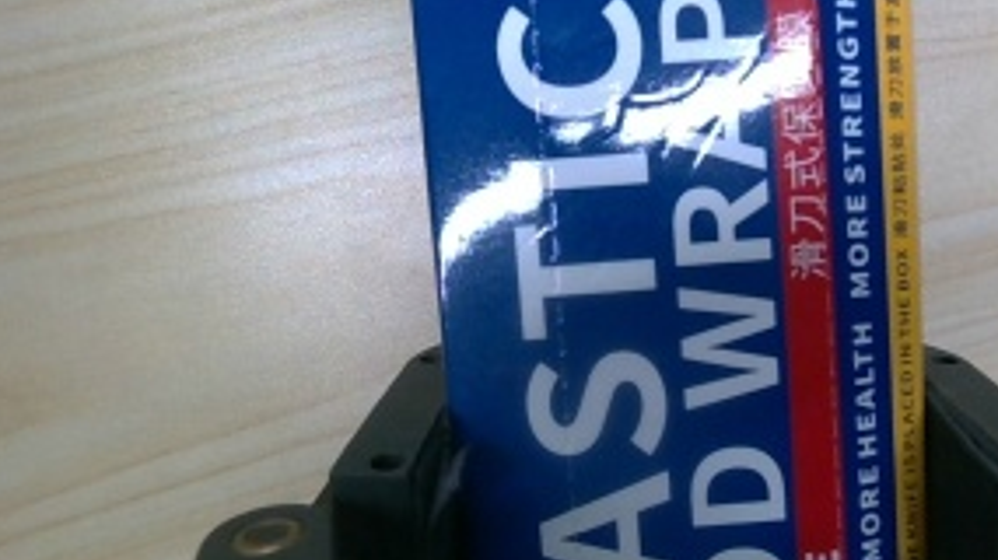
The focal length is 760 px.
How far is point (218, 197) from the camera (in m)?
0.126
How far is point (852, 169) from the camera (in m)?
0.080
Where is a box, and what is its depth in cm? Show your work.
Location: (663, 64)
Endpoints: (446, 353), (919, 335)
Size in pixels = sqrt((919 - 446)^2 + (353 - 335)^2) = 473 px
Real size: about 5.1 cm
Distance from the camera = focal length * real size / size in pixels = 760 * 5.1 / 473 = 8.2 cm
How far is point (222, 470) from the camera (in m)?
0.129
